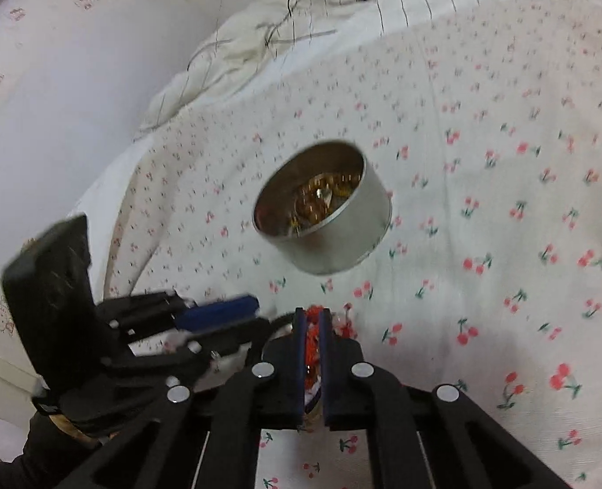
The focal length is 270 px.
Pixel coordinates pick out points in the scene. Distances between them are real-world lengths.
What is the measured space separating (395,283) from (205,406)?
0.133 metres

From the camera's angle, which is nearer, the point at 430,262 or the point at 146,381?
the point at 146,381

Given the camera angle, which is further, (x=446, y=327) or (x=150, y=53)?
(x=150, y=53)

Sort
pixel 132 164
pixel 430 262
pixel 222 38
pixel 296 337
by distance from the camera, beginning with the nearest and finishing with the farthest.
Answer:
pixel 296 337
pixel 430 262
pixel 132 164
pixel 222 38

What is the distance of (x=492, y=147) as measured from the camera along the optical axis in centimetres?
15.1

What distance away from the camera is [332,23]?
552 mm

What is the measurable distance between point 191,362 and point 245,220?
19.3cm

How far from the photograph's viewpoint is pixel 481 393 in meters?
0.091

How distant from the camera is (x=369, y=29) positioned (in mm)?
427

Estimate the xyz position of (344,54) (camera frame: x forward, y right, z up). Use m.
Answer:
(0.394, 0.073, 0.339)

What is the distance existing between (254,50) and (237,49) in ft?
0.200

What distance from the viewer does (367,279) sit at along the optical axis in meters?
0.180

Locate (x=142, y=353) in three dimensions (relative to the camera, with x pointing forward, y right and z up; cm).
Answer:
(29.3, -21.2, -14.2)

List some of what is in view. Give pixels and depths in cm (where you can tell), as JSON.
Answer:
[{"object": "white wall", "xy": [47, 110]}, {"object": "round metal tin", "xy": [347, 238], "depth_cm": 17.6}]

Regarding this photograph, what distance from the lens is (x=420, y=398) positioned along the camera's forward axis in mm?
68

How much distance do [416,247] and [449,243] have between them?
0.073 ft

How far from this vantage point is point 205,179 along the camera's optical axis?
432 millimetres

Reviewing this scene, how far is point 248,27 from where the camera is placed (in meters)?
0.688
